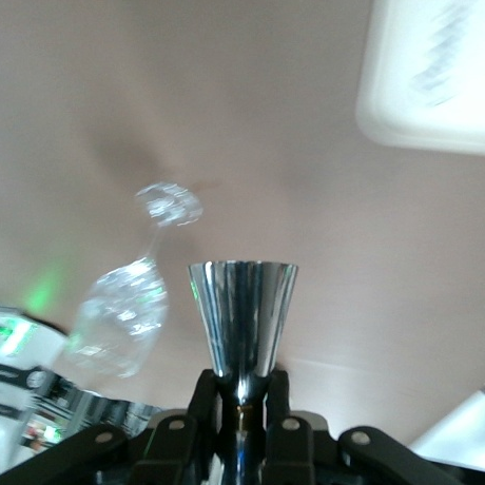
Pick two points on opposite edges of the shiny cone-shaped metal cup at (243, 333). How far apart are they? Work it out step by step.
Real size ≈ 4.9 cm
Edge pixels: (243, 262), (243, 405)
Size in the image = 405 - 262 = 143 px
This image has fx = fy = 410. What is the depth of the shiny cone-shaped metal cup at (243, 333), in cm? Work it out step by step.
Depth = focal length · real size / size in the image = 410 · 4.9 / 143 = 14.0 cm
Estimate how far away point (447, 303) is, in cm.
53.8
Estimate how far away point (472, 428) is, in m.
0.988
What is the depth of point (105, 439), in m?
0.109
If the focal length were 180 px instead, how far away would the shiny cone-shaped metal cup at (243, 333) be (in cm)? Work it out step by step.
Depth = focal length · real size / size in the image = 180 · 4.9 / 143 = 6.2 cm
